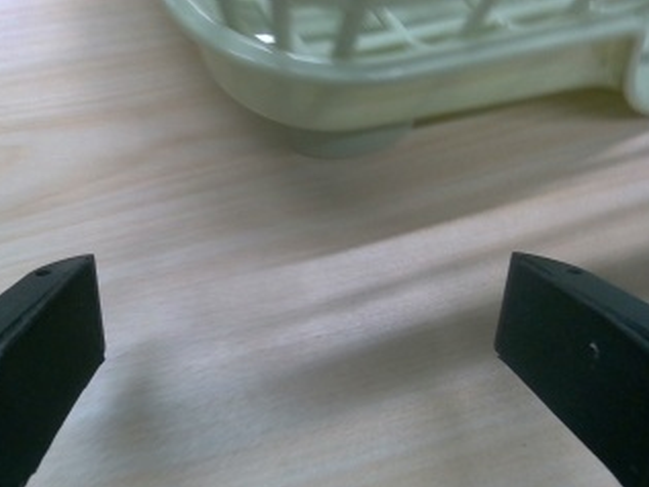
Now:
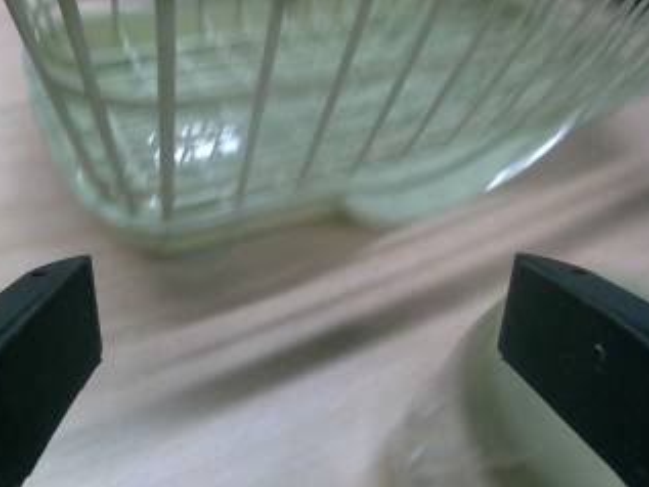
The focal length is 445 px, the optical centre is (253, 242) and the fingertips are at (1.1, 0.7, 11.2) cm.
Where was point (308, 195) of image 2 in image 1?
[596, 26]
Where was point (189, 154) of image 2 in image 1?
out of view
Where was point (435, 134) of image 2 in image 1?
out of view
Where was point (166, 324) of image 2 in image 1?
[299, 247]
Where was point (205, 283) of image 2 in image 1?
[360, 185]
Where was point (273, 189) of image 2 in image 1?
[544, 11]
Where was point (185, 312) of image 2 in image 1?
[326, 231]
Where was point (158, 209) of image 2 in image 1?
[328, 43]
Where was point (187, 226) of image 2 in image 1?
[378, 70]
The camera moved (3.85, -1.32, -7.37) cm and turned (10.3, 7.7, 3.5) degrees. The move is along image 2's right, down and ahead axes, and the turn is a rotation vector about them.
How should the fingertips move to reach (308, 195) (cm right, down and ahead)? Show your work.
Same point in image 1: (596, 26)
Lens distortion: small
With the camera's turn undone = (596, 26) rotated by (-10.3, -7.7, -3.5) degrees = (482, 115)
Shift in x = 482 − 308 = 174 px
Pixels from centre = 482 − 253 = 229 px
Depth = (focal length × move right − pixels from centre × move ahead) ÷ shift = (445 × 3.85 − 229 × (-7.37)) ÷ 174 = (1713.25 − (-1687.73)) ÷ 174 = 3400.98 ÷ 174 = 19.5 cm
Right of the camera = (x − centre x) × depth ÷ focal length = (308 − 253) × 19.5 ÷ 445 = 2.4 cm
Down from the camera = (y − centre y) × depth ÷ focal length = (195 − 242) × 19.5 ÷ 445 = -2.1 cm
From the fingertips = (right, down, depth) − fingertips = (2.4, -2.1, 19.5) − (1.1, 0.7, 11.2) = (1.3, -2.8, 8.3) cm
Between the fingers? no
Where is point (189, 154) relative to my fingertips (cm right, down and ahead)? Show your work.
Same point in image 1: out of view, so can't triangulate
Estimated depth ≈ 23.9 cm
Right of the camera = (x − centre x) × depth ÷ focal length = (189 − 253) × 23.9 ÷ 445 = -3.4 cm
Down from the camera = (y − centre y) × depth ÷ focal length = (154 − 242) × 23.9 ÷ 445 = -4.7 cm
From the fingertips = (right, down, depth) − fingertips = (-3.4, -4.7, 23.9) − (1.1, 0.7, 11.2) = (-4.5, -5.4, 12.7) cm
Between the fingers? no
